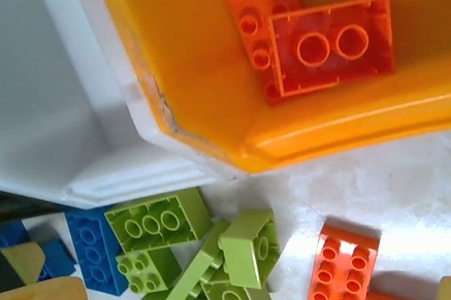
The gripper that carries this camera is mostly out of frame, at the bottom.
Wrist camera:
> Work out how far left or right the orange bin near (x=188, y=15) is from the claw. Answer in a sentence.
I need to move sideways to line up with the orange bin near (x=188, y=15), and the move is 0.028 m to the left.
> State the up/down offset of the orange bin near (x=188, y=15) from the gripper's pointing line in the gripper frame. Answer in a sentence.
To line the gripper up with the orange bin near (x=188, y=15) in its own frame, it must move 0.048 m up.
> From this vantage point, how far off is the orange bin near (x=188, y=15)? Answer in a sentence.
The camera sees the orange bin near (x=188, y=15) at a depth of 0.161 m.
